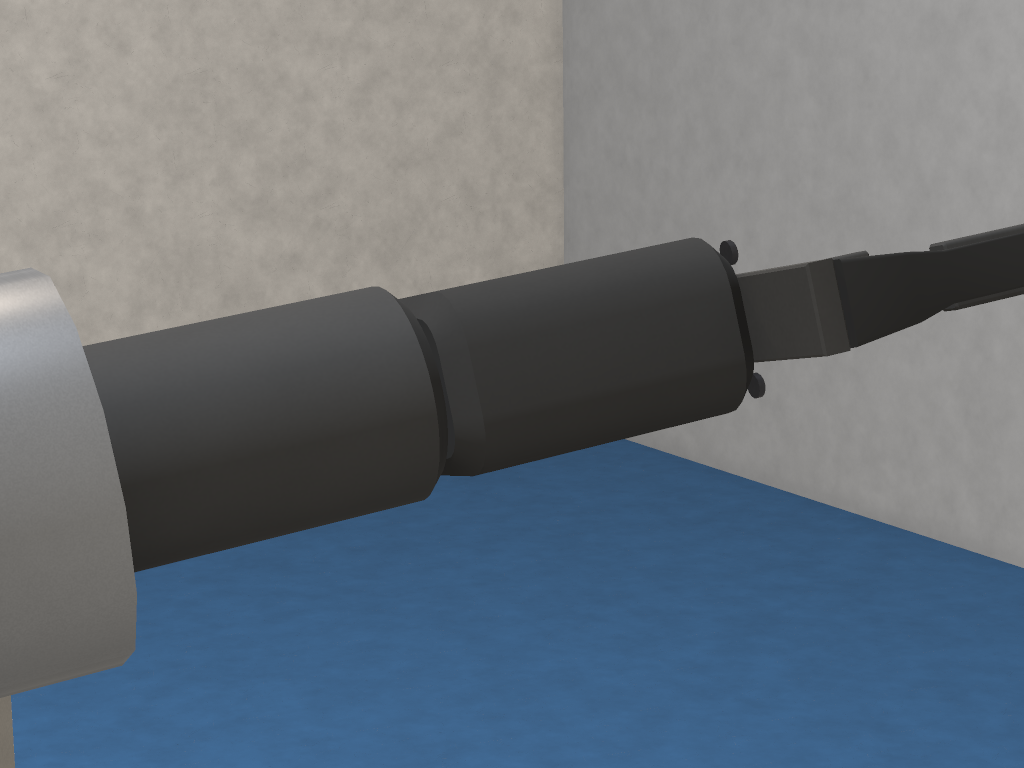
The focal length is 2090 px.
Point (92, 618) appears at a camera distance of 0.3 metres.
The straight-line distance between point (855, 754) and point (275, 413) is 2.5 metres.
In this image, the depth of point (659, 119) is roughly 4.5 metres.
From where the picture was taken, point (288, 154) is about 4.5 metres away.
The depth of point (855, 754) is 2.8 metres.
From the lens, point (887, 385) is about 3.9 metres away.
